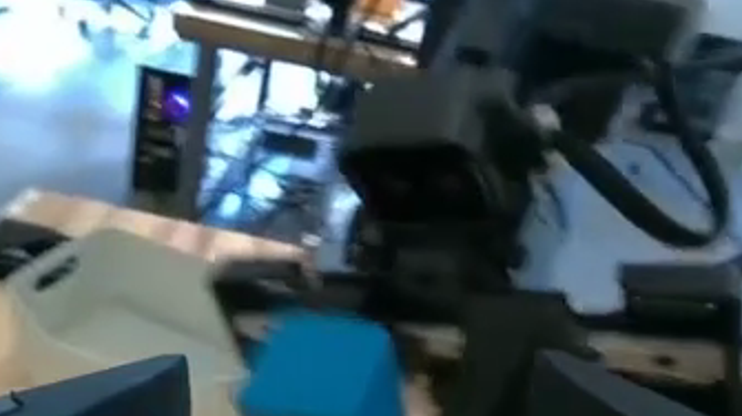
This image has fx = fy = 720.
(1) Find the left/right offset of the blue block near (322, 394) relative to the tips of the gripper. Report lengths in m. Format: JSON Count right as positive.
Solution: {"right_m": -0.003}
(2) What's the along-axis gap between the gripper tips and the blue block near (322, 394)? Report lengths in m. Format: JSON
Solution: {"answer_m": 0.050}
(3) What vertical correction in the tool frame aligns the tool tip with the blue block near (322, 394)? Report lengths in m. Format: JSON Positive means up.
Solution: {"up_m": -0.031}
